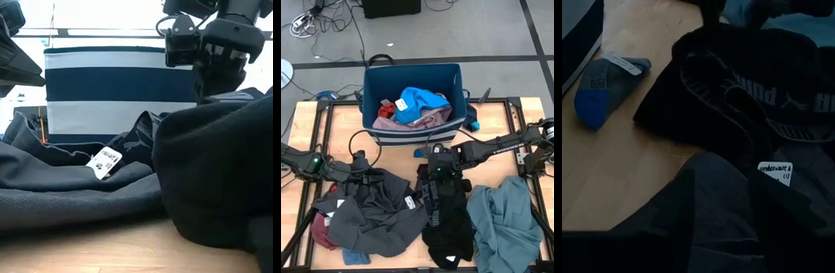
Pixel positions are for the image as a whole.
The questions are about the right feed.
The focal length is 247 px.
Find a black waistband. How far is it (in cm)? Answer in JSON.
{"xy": [789, 102], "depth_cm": 30.1}
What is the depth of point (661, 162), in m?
0.28
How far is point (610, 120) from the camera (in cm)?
30.3
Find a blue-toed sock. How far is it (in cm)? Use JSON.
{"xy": [604, 86], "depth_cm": 28.4}
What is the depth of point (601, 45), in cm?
40.0
